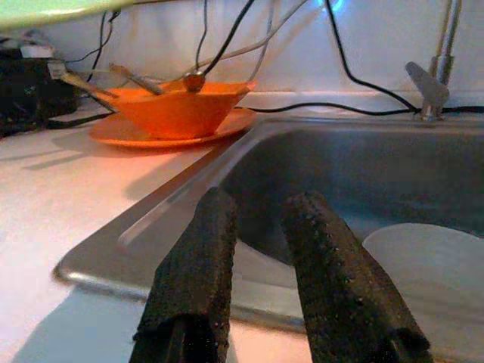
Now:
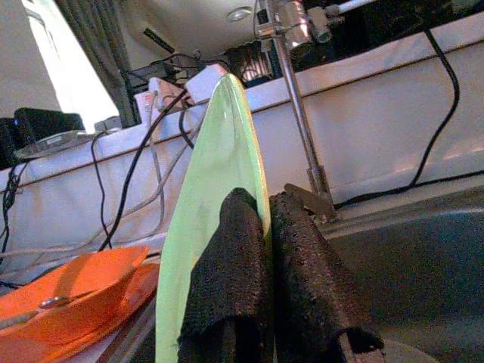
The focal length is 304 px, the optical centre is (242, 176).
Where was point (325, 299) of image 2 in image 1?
on the gripper
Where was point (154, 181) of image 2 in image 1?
[259, 32]
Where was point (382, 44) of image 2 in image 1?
out of view
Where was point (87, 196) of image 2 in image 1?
[185, 32]
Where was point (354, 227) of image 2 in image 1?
[462, 127]
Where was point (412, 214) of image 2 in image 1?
out of view
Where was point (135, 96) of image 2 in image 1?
out of view
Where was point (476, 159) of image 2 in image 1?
out of view
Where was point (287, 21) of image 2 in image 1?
out of view
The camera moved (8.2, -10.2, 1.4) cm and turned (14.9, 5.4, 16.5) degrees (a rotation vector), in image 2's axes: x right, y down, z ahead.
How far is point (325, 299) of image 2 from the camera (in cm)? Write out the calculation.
Same point in image 1: it moves with the camera, so can't triangulate
Estimated depth ≈ 5.7 cm
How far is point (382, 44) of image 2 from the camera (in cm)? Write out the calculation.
Same point in image 1: out of view, so can't triangulate
Estimated depth ≈ 43.7 cm
